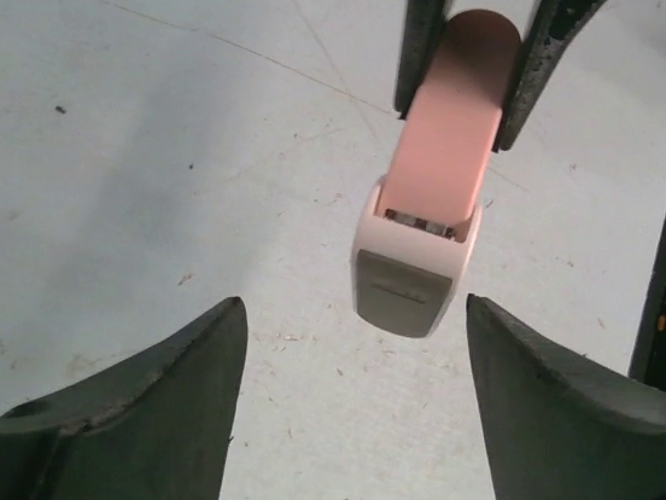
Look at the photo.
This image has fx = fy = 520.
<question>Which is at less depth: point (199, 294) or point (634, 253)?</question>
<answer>point (199, 294)</answer>
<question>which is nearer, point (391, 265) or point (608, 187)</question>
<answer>point (391, 265)</answer>
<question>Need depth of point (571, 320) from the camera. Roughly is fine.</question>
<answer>about 28 cm</answer>
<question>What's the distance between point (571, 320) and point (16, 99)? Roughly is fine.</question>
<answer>about 30 cm</answer>
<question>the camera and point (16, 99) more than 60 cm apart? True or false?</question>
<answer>false</answer>
